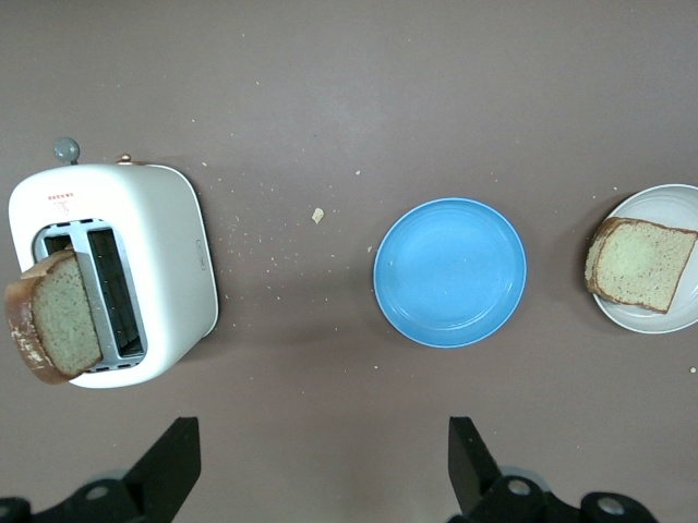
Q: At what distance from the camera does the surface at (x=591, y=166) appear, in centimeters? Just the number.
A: 54.5
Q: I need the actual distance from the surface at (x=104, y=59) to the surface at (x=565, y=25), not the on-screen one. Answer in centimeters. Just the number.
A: 56.7
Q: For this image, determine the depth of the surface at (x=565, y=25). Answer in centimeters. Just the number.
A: 51.2
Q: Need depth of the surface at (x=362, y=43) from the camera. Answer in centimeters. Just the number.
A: 51.3
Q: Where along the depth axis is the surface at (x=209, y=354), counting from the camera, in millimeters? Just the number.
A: 587
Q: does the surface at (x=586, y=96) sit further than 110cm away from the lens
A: No
